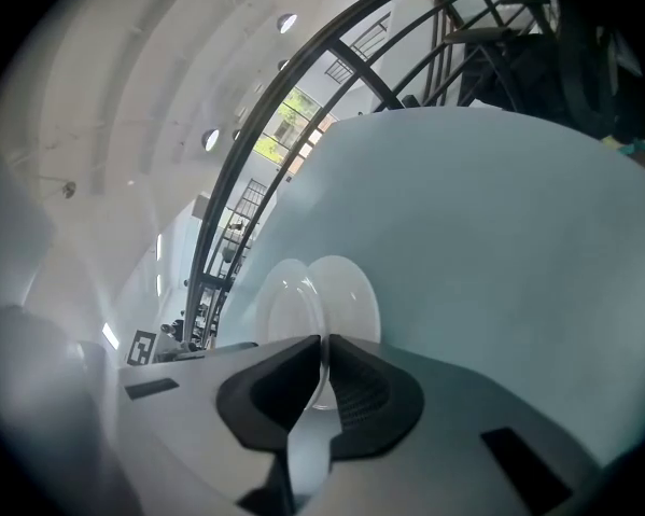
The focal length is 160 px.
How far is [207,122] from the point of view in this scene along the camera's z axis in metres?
3.87

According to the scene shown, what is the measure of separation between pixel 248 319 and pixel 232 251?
13.158 ft

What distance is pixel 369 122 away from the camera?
273mm

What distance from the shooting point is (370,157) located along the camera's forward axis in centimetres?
22.9

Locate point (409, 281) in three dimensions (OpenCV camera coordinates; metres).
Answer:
(0.072, 0.020, 0.125)

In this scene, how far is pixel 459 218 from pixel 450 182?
3.9 cm

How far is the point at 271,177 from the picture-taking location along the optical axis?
7.59 metres

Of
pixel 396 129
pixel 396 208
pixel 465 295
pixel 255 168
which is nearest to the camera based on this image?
pixel 465 295

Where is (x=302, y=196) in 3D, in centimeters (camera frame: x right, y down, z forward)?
(-5.4, -16.1, 40.9)

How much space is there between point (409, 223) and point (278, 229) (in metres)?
0.39

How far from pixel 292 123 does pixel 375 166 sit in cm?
831.4

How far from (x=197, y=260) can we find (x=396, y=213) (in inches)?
41.34

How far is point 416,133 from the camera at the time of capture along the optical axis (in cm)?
16.6

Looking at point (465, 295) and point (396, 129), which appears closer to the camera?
point (465, 295)

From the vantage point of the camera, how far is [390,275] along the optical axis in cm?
14.2

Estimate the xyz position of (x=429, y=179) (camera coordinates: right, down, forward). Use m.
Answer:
(0.107, -0.079, 0.137)

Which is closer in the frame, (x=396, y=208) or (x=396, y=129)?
(x=396, y=208)

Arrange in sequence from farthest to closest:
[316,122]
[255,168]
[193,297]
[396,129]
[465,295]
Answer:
[255,168], [193,297], [316,122], [396,129], [465,295]

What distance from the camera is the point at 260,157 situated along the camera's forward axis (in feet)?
22.32

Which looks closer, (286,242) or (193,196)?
(286,242)

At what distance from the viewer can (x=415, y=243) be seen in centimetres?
13.2

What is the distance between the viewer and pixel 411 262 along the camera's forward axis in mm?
129

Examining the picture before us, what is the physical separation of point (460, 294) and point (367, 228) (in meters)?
0.12
